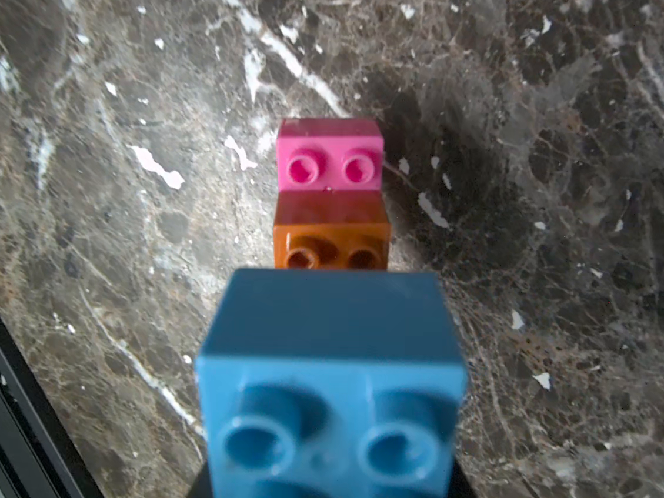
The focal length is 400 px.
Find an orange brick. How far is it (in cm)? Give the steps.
Pixel: (331, 226)
Opposite edges: (273, 230), (390, 230)
Size in the image = 390 - 273 = 117 px
Real size ~ 3.1 cm
Distance = focal length * real size / size in the image = 400 * 3.1 / 117 = 10.6 cm
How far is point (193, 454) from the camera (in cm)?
22.1
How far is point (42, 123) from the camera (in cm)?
20.7
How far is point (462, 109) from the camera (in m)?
0.166
